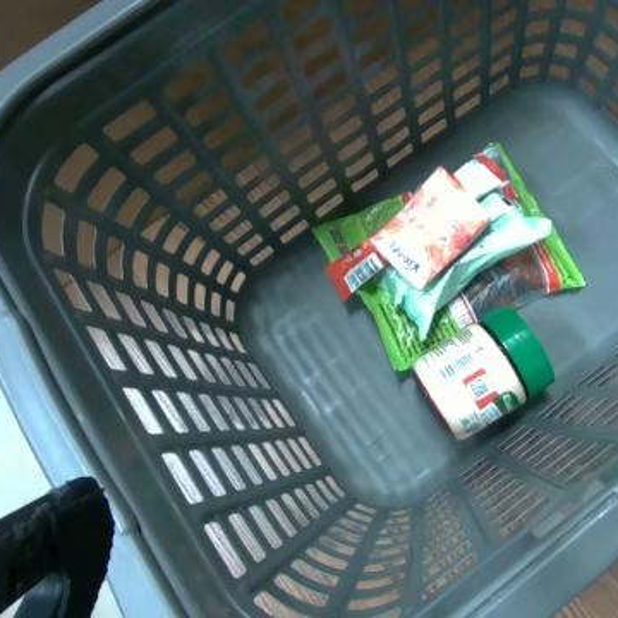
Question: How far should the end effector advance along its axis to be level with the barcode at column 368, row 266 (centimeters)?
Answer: About 32.7 centimeters.

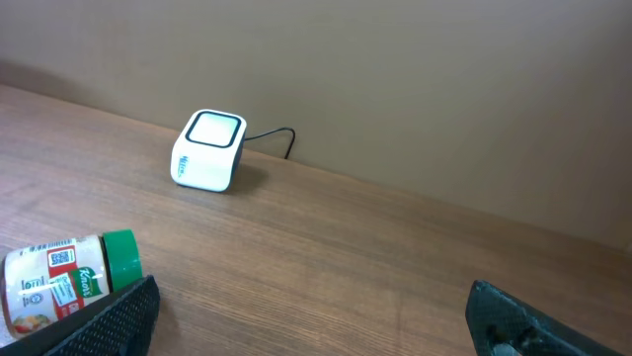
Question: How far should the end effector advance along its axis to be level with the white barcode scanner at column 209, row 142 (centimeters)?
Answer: About 37.7 centimeters.

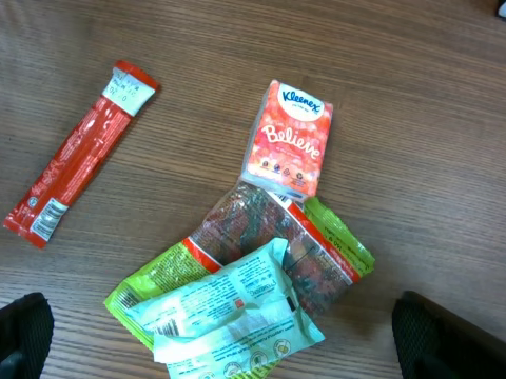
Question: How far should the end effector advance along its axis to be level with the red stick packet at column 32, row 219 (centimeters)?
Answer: About 14.5 centimeters.

